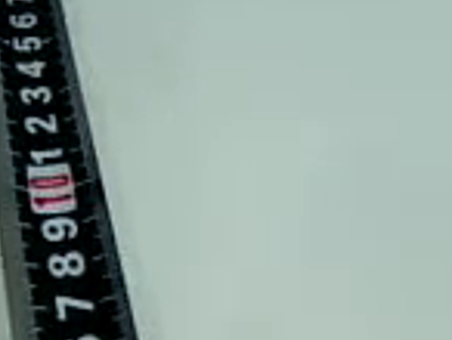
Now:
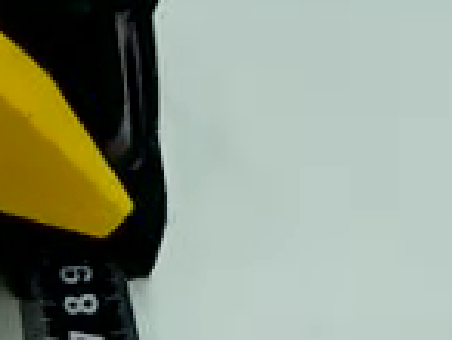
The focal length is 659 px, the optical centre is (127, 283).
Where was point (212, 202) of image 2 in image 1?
out of view
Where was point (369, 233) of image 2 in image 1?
out of view
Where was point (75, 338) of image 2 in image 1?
out of view
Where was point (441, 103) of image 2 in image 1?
out of view
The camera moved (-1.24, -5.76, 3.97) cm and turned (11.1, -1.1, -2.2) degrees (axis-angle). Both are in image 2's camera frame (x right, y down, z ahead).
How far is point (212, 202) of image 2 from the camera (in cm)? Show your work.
Same point in image 1: out of view, so can't triangulate
Depth ≈ 18.4 cm
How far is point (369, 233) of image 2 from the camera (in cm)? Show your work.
Same point in image 1: out of view, so can't triangulate
Depth ≈ 17.7 cm
